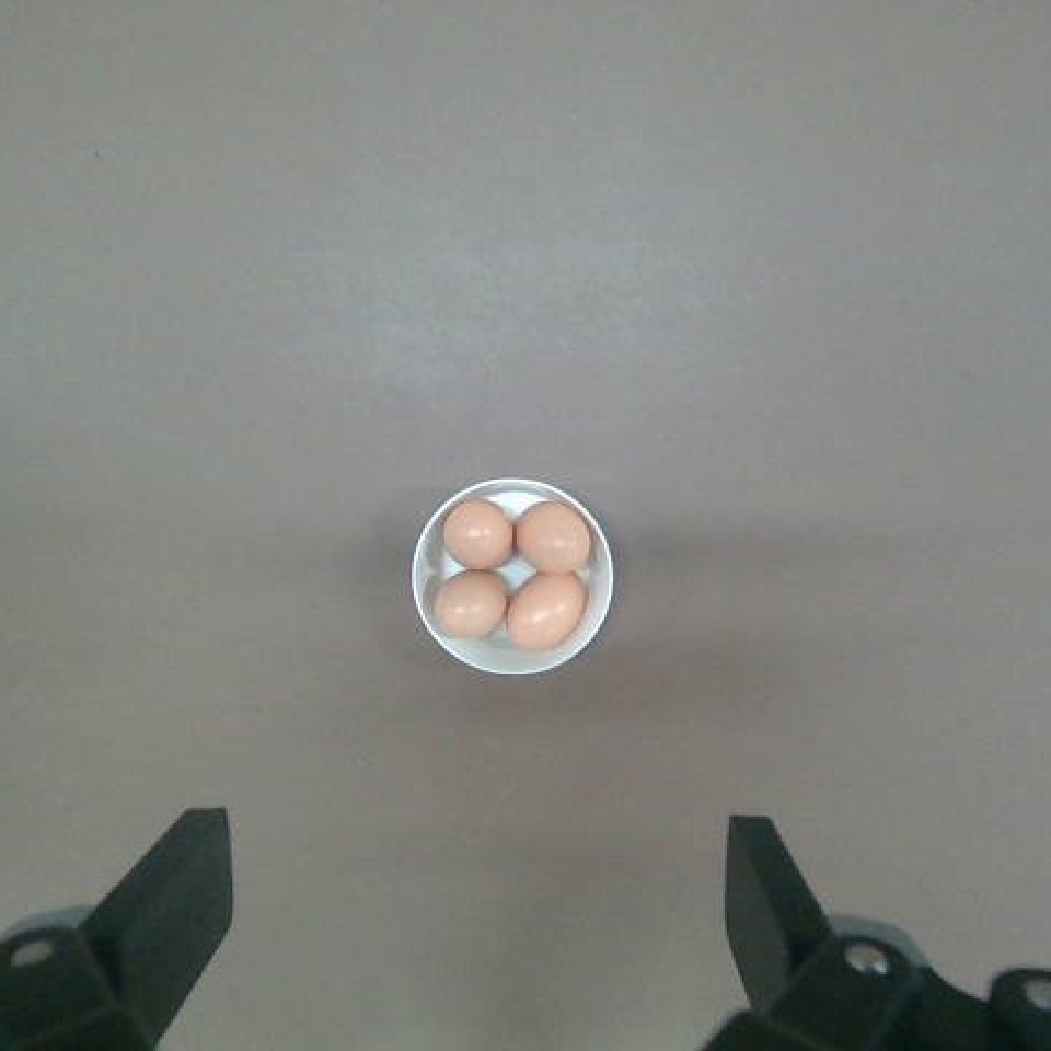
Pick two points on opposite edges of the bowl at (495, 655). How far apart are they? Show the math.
Physical size ≈ 12.0 cm
Edges: (412, 576), (611, 576)
Size in the image = 611 - 412 = 199 px
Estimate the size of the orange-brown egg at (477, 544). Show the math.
Physical size ≈ 4.0 cm
Edges: (477, 500), (477, 568)
Size in the image = 568 - 500 = 68 px
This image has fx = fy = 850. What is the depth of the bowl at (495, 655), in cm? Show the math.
Depth = focal length * physical size / size in the image = 850 * 12.0 / 199 = 51.3 cm
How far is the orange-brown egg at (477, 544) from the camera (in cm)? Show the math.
Depth = focal length * physical size / size in the image = 850 * 4.0 / 68 = 50.0 cm
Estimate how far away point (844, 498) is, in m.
0.538
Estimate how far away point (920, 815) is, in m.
0.572
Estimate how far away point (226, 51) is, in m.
0.502
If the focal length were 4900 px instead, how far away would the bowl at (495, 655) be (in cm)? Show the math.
Depth = focal length * physical size / size in the image = 4900 * 12.0 / 199 = 295.5 cm
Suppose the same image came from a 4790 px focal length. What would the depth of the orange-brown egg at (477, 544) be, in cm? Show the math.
Depth = focal length * physical size / size in the image = 4790 * 4.0 / 68 = 281.8 cm
